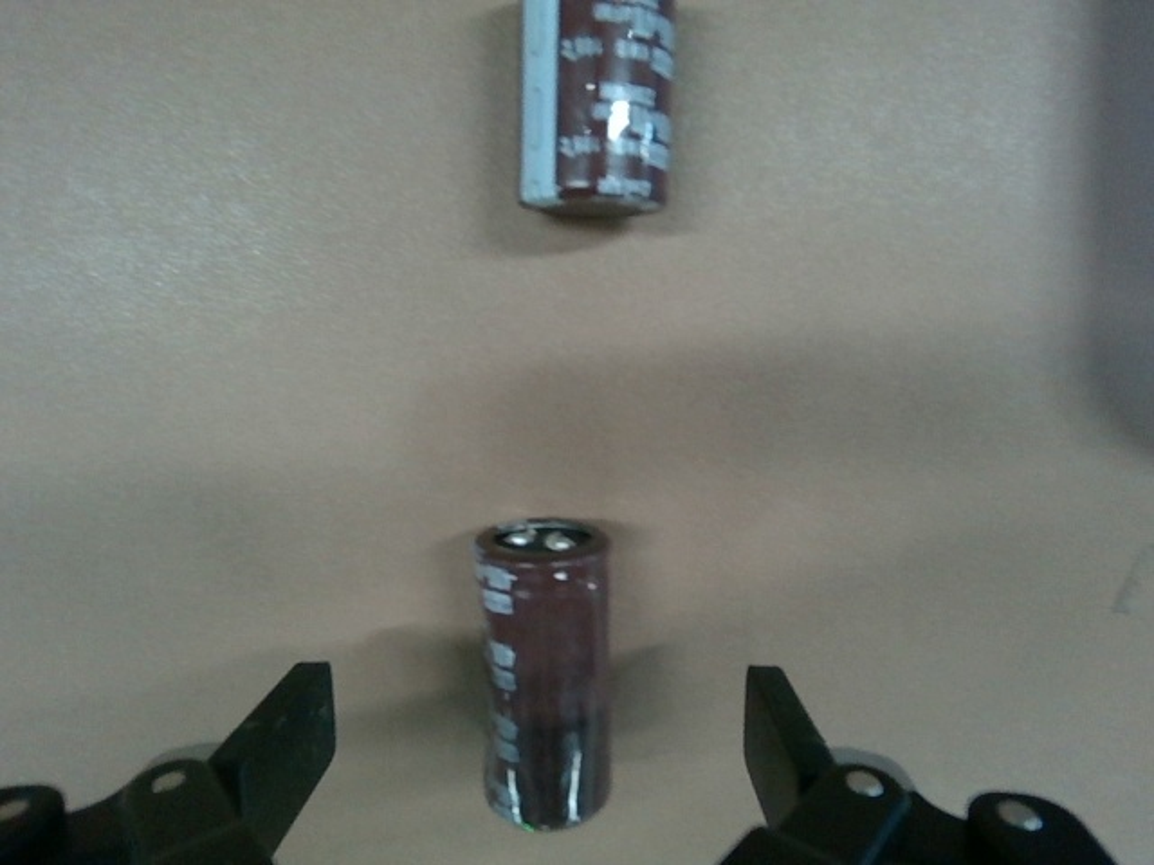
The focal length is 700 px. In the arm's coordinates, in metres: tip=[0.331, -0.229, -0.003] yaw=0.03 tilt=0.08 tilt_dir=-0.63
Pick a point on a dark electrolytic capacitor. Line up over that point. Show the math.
Dark electrolytic capacitor: pixel (541, 676)
Where the gripper would land: (538, 704)
Error right in the image ≈ 0.002 m
Error up in the image ≈ 0.018 m
Image right, in the arm's axes = (cos(yaw), sin(yaw)) = (cos(0.03), sin(0.03)) = (1.000, 0.030)
Image up, in the arm's axes = (-sin(yaw), cos(yaw)) = (-0.030, 1.000)
Move = error right × image right + error up × image up = 0.002 × (1.000, 0.030) + 0.018 × (-0.030, 1.000) = (0.001, 0.018) m
Target = tip + move = (0.331, -0.229) + (0.001, 0.018) = (0.332, -0.211) m
Distance to move = √(0.001² + 0.018²) = 0.018 m
Lined up before the move (within 0.02 m)? 0.018 < 0.02, so yes
